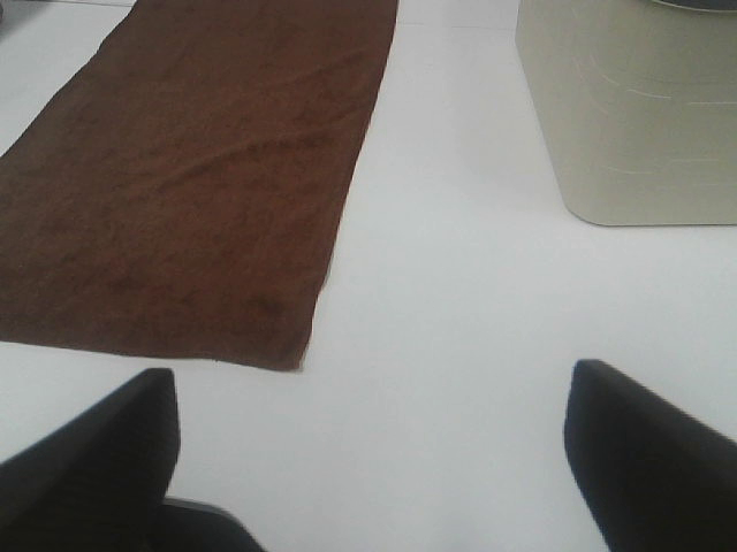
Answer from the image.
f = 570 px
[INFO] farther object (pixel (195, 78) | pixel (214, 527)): Pixel (195, 78).
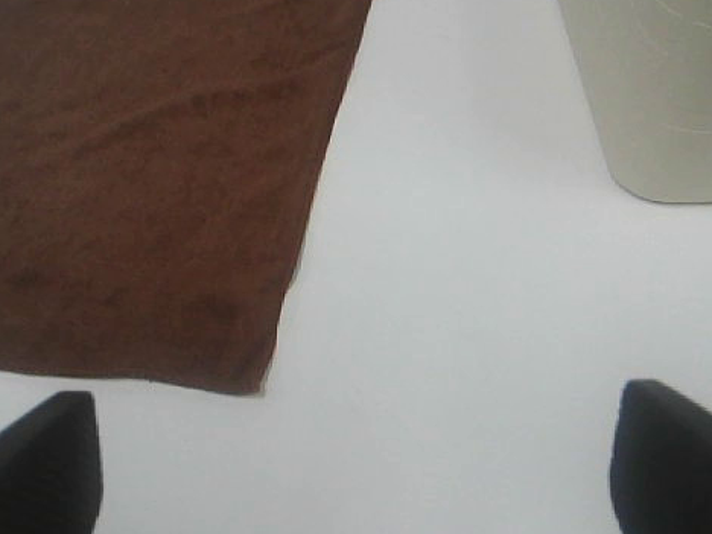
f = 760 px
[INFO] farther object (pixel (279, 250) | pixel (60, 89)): Pixel (60, 89).
